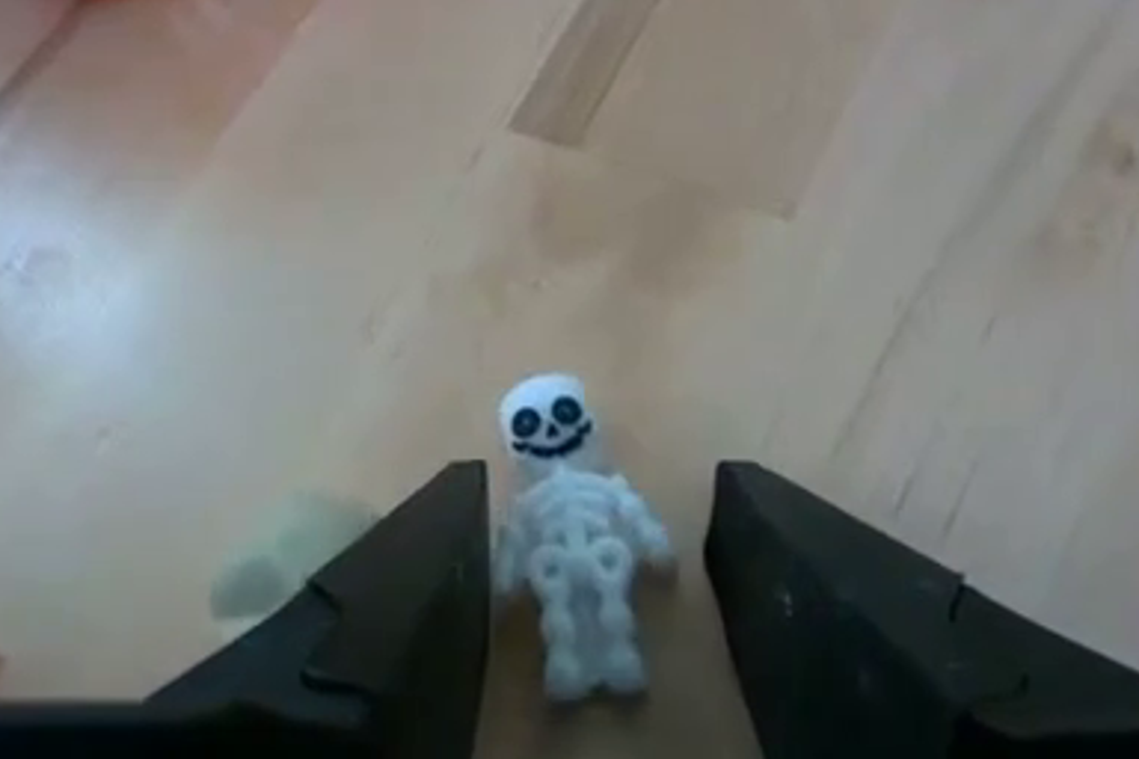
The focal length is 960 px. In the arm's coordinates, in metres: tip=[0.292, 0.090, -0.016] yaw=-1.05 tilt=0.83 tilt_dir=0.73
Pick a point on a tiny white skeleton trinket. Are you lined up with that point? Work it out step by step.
Tiny white skeleton trinket: at (573, 558)
Going straight down, the gripper lands at: (610, 505)
Offset right in the image ~ -0.003 m
Offset up in the image ~ -0.009 m
Image right, in the arm's axes = (cos(yaw), sin(yaw)) = (cos(-1.05), sin(-1.05)) = (0.498, -0.867)
Image up, in the arm's axes = (-sin(yaw), cos(yaw)) = (0.867, 0.498)
Move = offset right * image right + offset up * image up = -0.003 * (0.498, -0.867) + (-0.009) * (0.867, 0.498) = (-0.009, -0.002) m
New position = tip + move = (0.292, 0.090) + (-0.009, -0.002) = (0.283, 0.088) m
Distance to move = sqrt((-0.009)**2 + (-0.002)**2) = 0.009 m
Lined up (within 0.02 m)? 0.009 < 0.02, so yes
